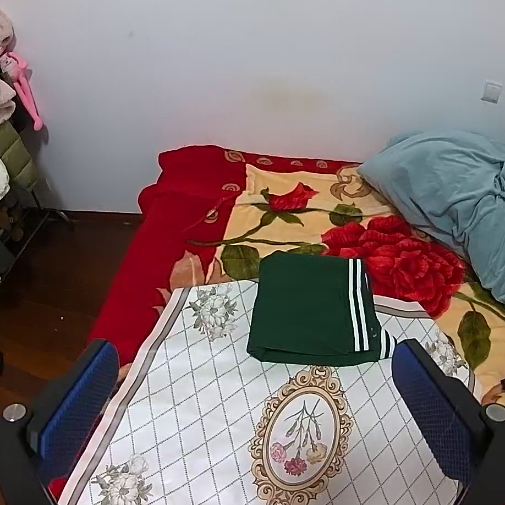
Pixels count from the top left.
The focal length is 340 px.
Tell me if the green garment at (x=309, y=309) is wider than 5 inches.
yes
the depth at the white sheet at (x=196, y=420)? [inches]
The depth is 26.5 inches.
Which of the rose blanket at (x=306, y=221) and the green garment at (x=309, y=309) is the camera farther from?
The rose blanket, I'd say.
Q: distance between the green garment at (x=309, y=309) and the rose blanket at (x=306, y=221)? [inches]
About 15.8 inches apart.
